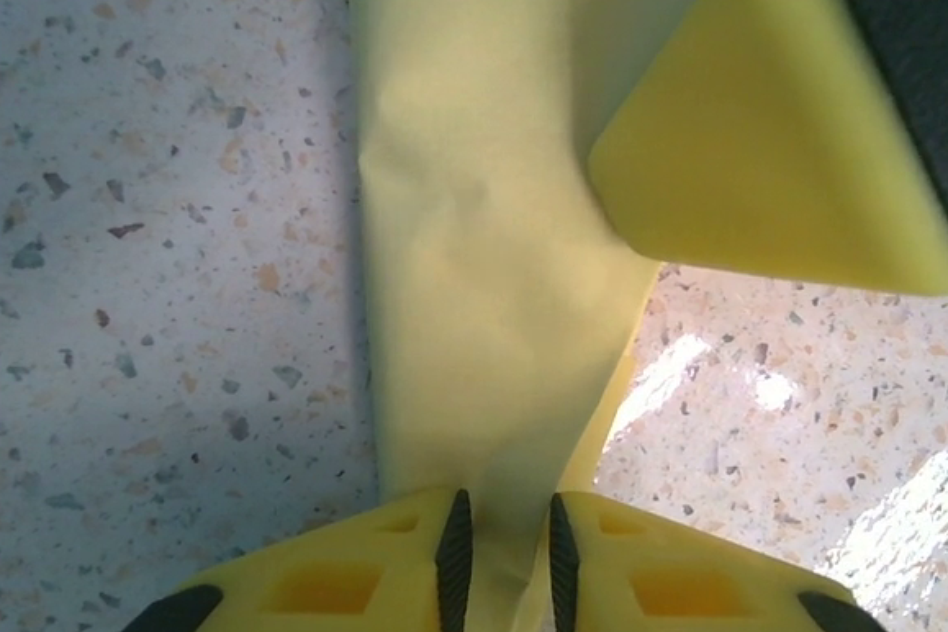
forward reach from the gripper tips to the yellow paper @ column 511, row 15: 0.03 meters.
